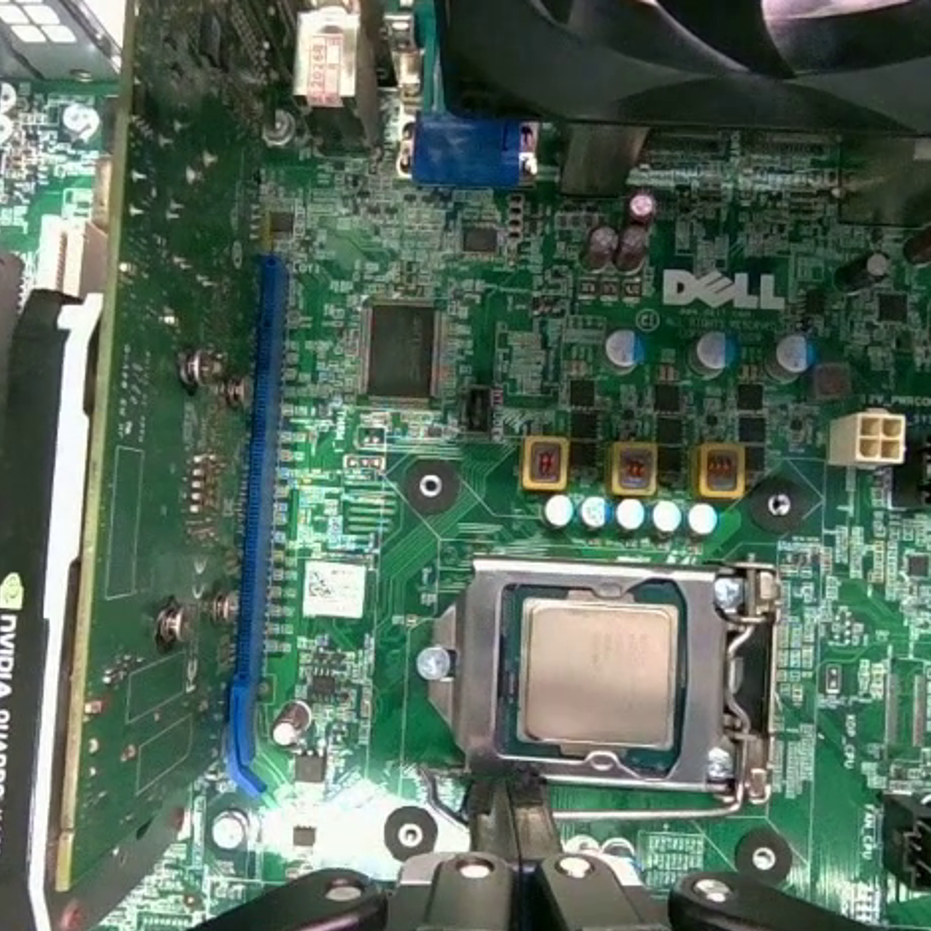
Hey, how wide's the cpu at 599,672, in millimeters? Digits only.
31
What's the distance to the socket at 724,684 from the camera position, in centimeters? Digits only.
16.4
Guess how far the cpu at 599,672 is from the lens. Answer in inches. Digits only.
6.4
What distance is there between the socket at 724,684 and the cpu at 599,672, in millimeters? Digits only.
27
